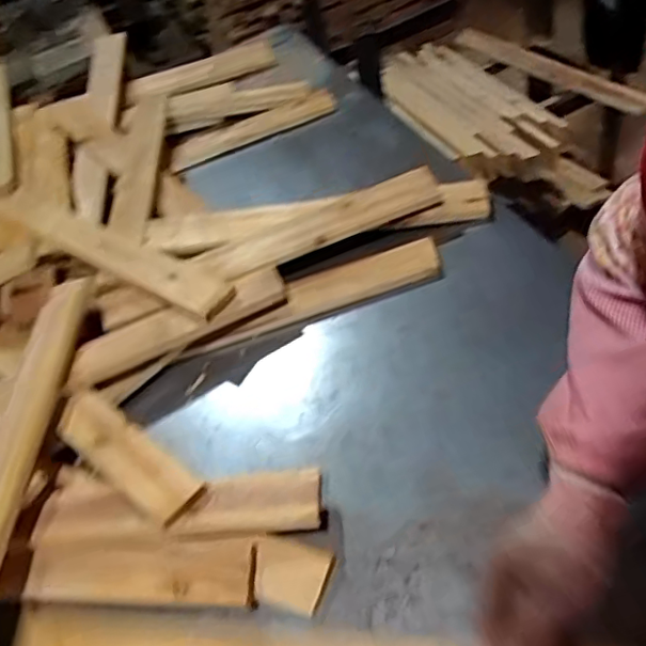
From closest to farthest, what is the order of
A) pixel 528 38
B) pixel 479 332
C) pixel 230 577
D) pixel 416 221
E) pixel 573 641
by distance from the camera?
pixel 573 641
pixel 230 577
pixel 479 332
pixel 416 221
pixel 528 38

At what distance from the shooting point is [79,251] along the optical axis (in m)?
0.844

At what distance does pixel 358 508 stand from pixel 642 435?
0.300 m

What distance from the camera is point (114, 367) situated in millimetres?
736

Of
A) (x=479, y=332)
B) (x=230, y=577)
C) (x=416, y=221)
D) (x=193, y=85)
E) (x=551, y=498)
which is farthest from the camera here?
(x=193, y=85)

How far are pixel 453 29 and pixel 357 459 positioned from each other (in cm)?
215.0

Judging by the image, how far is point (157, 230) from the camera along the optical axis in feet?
2.810

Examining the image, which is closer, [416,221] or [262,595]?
[262,595]

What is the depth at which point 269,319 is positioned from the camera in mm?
791

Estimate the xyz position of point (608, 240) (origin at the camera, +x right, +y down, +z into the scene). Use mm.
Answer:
(200, -58, 423)

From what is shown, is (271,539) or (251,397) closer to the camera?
(271,539)

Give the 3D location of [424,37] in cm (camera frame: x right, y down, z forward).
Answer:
(38.5, -108.2, 230.3)

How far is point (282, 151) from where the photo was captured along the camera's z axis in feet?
3.406

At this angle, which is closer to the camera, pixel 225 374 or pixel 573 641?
pixel 573 641

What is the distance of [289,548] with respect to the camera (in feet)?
1.936

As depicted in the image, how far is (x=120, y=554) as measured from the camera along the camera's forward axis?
59.4 centimetres

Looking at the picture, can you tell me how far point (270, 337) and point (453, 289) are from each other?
9.55 inches

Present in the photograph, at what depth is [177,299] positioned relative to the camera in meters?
0.770

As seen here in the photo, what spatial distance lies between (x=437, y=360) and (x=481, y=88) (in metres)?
0.823

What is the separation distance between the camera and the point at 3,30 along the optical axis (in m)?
1.425

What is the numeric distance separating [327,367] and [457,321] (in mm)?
168

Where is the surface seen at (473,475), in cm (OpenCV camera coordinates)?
(15.6, 15.9, 62.4)

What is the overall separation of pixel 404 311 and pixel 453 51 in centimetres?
93.4
